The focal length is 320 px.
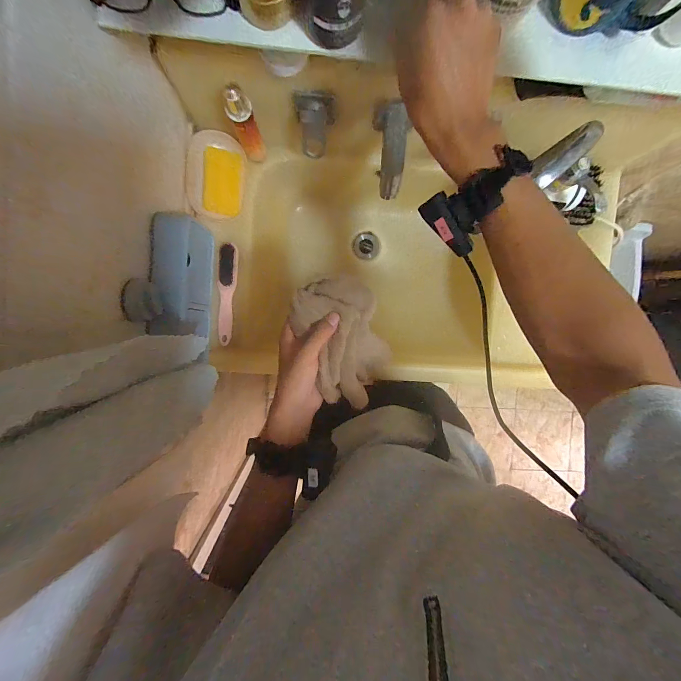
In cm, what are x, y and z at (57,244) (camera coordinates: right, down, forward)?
(-26.2, -8.9, 29.6)

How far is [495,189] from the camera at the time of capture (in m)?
0.280

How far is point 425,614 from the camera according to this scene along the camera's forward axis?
0.729ft

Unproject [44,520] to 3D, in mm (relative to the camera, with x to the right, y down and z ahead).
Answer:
(-182, 111, 196)

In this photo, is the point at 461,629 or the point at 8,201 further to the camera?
the point at 8,201

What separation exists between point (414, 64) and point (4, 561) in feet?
1.470

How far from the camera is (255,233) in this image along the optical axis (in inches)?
24.40

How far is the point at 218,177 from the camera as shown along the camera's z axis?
1.820 feet

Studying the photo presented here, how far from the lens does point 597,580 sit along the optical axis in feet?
0.666

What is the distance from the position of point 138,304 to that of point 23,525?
0.275m

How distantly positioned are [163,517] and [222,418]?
1.583ft

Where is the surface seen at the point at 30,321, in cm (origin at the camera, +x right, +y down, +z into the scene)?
(-26.4, -1.6, 27.2)

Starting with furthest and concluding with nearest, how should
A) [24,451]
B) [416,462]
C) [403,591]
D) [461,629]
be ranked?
[416,462] → [403,591] → [461,629] → [24,451]

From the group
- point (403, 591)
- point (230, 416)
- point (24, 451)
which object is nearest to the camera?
point (24, 451)

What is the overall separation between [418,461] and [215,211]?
523mm

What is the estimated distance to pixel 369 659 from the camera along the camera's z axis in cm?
20.0

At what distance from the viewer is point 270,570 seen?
0.281 metres

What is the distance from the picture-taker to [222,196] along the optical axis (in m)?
0.566

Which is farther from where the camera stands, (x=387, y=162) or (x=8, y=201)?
(x=387, y=162)

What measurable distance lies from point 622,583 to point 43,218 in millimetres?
510

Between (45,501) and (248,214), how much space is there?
0.524m

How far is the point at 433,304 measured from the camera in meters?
0.799

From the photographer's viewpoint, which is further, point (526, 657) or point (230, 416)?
point (230, 416)
